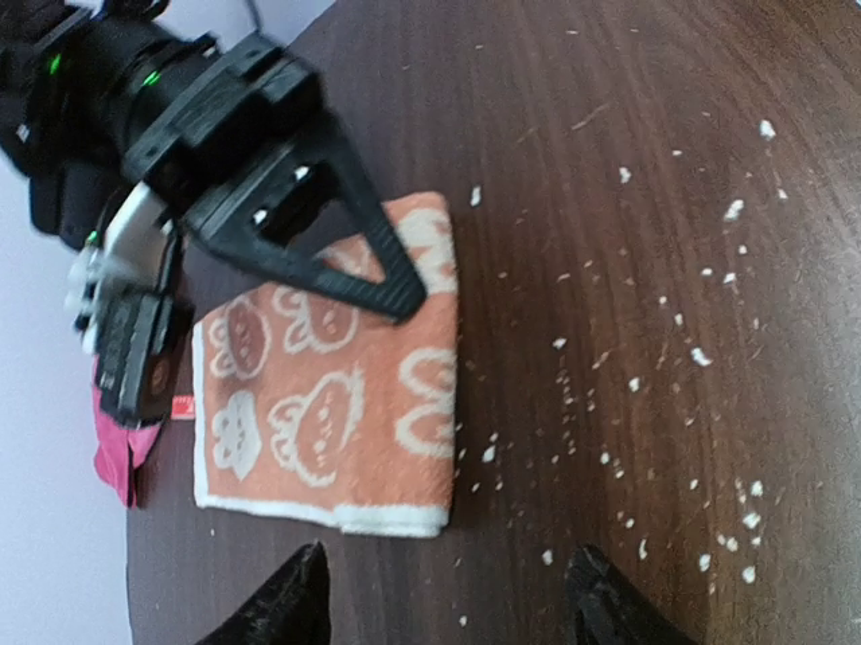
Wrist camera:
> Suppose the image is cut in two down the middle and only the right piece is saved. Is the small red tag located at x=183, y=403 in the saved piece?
No.
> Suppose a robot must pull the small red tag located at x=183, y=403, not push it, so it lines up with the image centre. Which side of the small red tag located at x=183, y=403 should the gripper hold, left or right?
Right.
